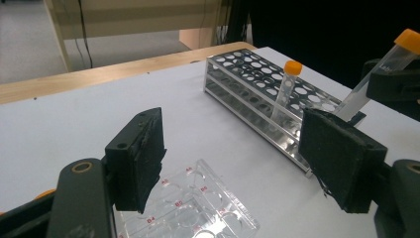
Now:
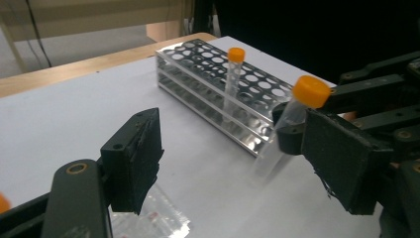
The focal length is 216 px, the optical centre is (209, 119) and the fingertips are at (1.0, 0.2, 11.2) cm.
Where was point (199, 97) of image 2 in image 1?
[247, 105]
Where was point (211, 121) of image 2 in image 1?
[256, 128]
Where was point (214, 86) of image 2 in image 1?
[265, 96]
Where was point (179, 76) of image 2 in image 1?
[227, 83]
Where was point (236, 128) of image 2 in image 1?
[281, 137]
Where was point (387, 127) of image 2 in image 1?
out of view
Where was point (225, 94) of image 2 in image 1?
[276, 104]
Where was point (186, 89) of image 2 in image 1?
[234, 96]
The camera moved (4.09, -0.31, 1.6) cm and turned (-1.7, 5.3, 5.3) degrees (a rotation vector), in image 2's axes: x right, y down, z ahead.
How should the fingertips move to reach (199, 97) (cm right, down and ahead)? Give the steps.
Match in image 1: (247, 105)
Lens distortion: small
With the camera's turn undone = (247, 105) rotated by (1.7, -5.3, -5.3) degrees = (225, 96)
Shift in x = 225 - 199 = 26 px
Pixels from centre = 225 - 209 = 16 px
Depth = (focal length * move right - pixels from centre * move ahead) / shift = (216 * 4.09 - 16 * 1.6) / 26 = (883.44 - 25.6) / 26 = 857.84 / 26 = 33.0 cm
Right of the camera = (x - centre x) * depth / focal length = (199 - 209) * 33.0 / 216 = -1.5 cm
Down from the camera = (y - centre y) * depth / focal length = (97 - 119) * 33.0 / 216 = -3.4 cm
From the fingertips = (right, down, depth) - fingertips = (-1.5, -3.4, 33.0) - (1.0, 0.2, 11.2) = (-2.5, -3.6, 21.8) cm
Between the fingers? no
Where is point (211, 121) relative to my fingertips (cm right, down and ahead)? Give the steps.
Match in image 1: (256, 128)
Lens distortion: small
With the camera's turn undone = (256, 128) rotated by (1.7, -5.3, -5.3) degrees = (236, 118)
Shift in x = 236 - 211 = 25 px
Pixels from centre = 236 - 209 = 27 px
Depth = (focal length * move right - pixels from centre * move ahead) / shift = (216 * 4.09 - 27 * 1.6) / 25 = (883.44 - 43.2) / 25 = 840.24 / 25 = 33.6 cm
Right of the camera = (x - centre x) * depth / focal length = (211 - 209) * 33.6 / 216 = 0.3 cm
Down from the camera = (y - centre y) * depth / focal length = (121 - 119) * 33.6 / 216 = 0.3 cm
From the fingertips = (right, down, depth) - fingertips = (0.3, 0.3, 33.6) - (1.0, 0.2, 11.2) = (-0.7, 0.1, 22.4) cm
Between the fingers? no
